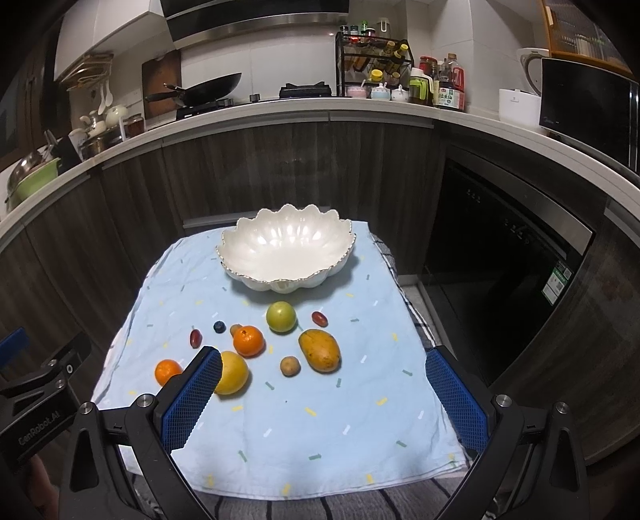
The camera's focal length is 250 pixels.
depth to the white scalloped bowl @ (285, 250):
567 mm
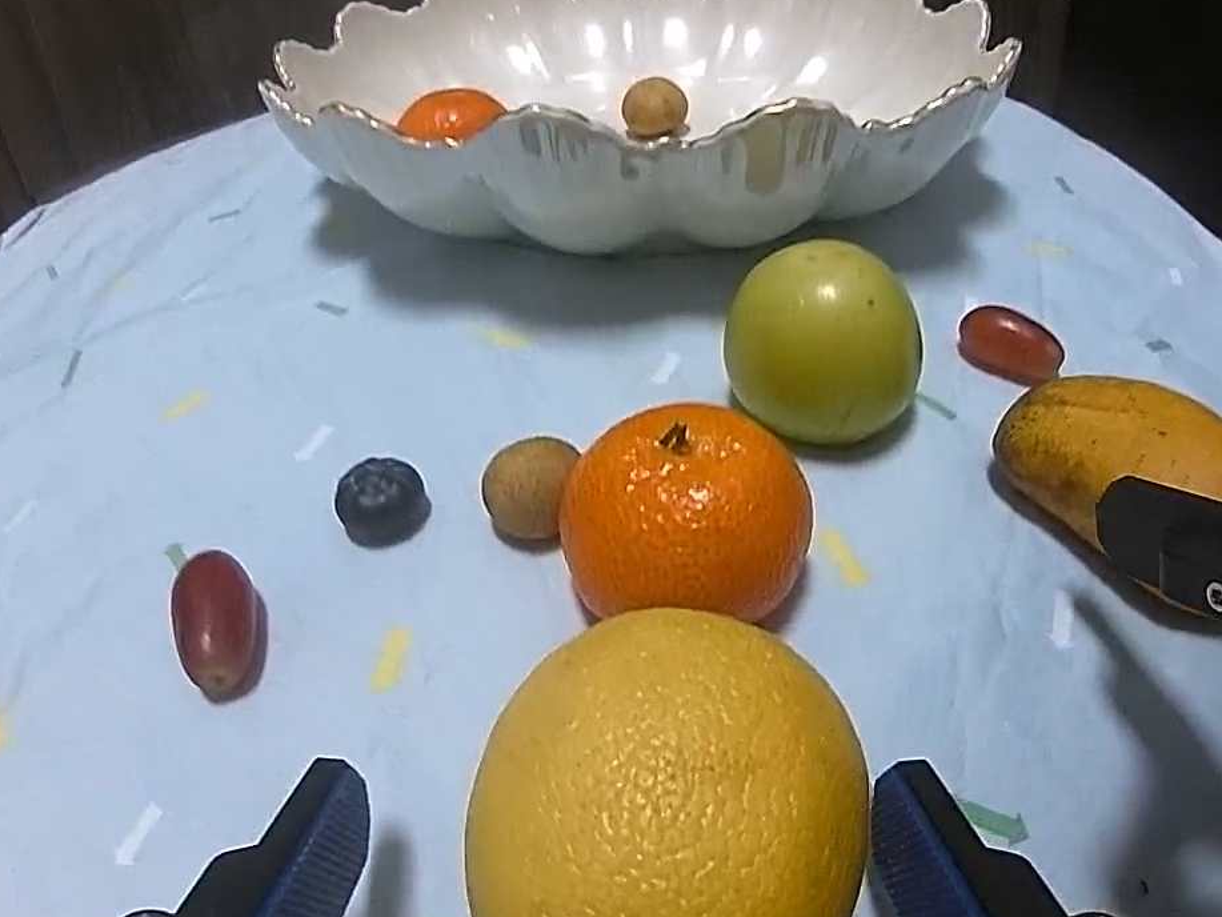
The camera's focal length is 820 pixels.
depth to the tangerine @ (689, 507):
139 mm
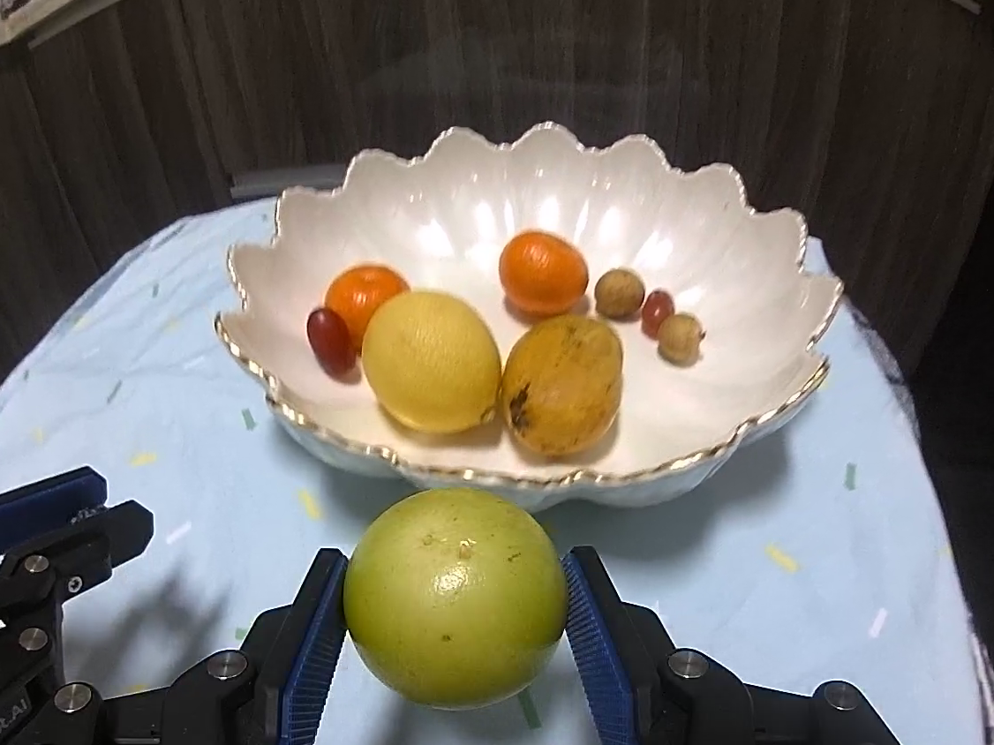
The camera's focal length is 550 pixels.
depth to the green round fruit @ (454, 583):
93 mm
